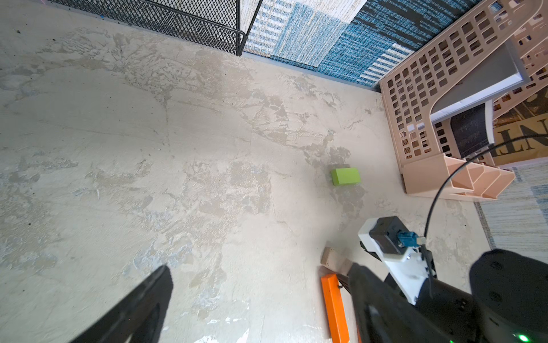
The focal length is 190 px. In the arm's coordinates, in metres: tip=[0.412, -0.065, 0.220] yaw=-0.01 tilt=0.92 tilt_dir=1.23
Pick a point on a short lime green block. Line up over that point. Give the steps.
Short lime green block: pixel (345, 175)
Where the gripper would land: (212, 259)
Error right in the image ≈ 0.242 m
Error up in the image ≈ 0.139 m
Image right, in the arm's axes = (cos(yaw), sin(yaw)) = (cos(-0.01), sin(-0.01)) = (1.000, -0.010)
Image up, in the arm's axes = (-sin(yaw), cos(yaw)) = (0.010, 1.000)
Move = error right · image right + error up · image up = 0.242 · (1.000, -0.010) + 0.139 · (0.010, 1.000) = (0.243, 0.137) m
Goal = tip + move = (0.412, -0.065) + (0.243, 0.137) = (0.655, 0.072) m
Length of the move = √(0.243² + 0.137²) = 0.279 m
Lined up before moving (within 0.02 m)? 0.279 ≥ 0.02, so no
